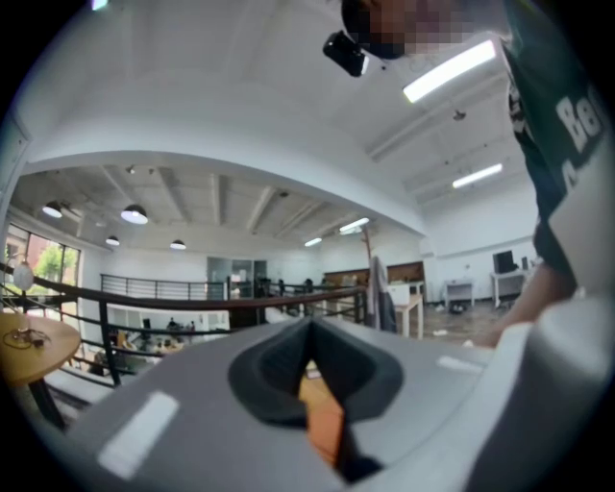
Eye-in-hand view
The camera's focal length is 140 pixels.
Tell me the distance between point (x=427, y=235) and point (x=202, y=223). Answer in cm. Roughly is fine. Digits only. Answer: 818
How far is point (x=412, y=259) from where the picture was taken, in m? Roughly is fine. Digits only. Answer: 4.23
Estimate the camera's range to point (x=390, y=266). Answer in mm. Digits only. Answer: 4764
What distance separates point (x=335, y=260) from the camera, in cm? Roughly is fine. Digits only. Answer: 664
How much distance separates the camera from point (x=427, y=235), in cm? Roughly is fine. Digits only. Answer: 359
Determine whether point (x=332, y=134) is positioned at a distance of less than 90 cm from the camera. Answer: no
